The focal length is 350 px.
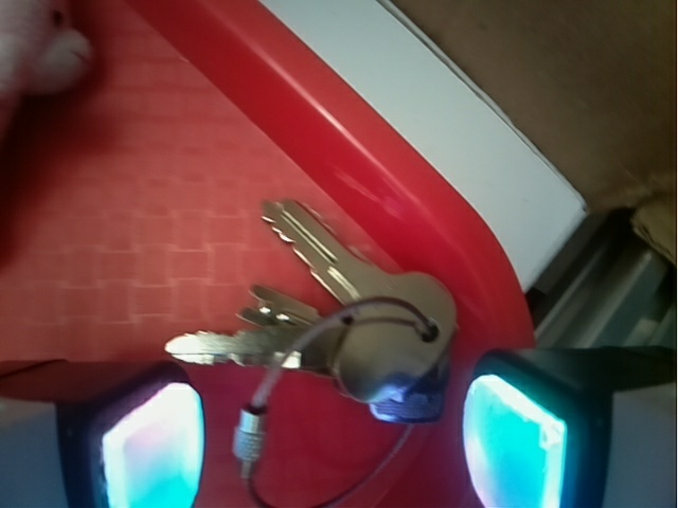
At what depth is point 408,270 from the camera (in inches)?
3.48

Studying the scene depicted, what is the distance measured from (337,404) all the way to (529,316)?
4.9 centimetres

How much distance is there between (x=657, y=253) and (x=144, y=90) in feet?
0.49

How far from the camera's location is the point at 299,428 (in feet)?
0.27

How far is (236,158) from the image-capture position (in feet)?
0.29

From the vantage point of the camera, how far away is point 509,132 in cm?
10.5

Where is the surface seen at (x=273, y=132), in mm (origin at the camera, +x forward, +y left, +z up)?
(89, 12, 32)

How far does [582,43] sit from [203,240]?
4.01 inches

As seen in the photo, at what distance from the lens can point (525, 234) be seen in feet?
0.33

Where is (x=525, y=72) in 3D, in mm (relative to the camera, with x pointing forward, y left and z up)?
(91, -56, 51)

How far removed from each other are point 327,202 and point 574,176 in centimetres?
7.8

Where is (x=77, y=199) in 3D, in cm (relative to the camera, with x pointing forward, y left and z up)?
(8.2, 6.0, 1.5)

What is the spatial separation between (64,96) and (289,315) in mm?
81

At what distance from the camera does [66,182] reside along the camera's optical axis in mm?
82

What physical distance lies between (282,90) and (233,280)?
4.6cm

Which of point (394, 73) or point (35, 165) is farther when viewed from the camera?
point (394, 73)

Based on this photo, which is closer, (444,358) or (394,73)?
(444,358)

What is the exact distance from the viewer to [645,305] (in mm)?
92

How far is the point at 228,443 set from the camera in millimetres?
80

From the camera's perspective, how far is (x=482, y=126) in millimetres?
104
